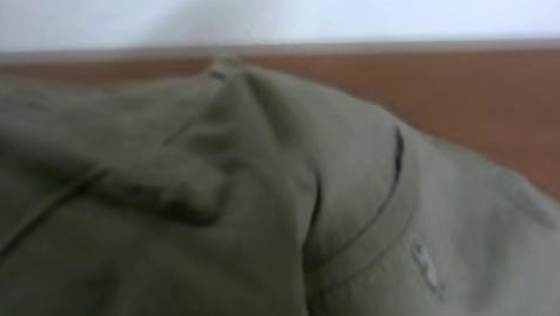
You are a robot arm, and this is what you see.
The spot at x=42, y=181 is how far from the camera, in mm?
Roughly 267 mm from the viewpoint.
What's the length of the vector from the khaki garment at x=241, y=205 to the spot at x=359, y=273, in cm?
~8.1 cm
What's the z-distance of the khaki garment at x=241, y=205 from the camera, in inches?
Around 9.5 in.
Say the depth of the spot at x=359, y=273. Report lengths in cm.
Somewhere near 22.1 cm.
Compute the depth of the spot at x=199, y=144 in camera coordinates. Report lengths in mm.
Estimated at 266 mm.
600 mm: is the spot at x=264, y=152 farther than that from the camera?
no
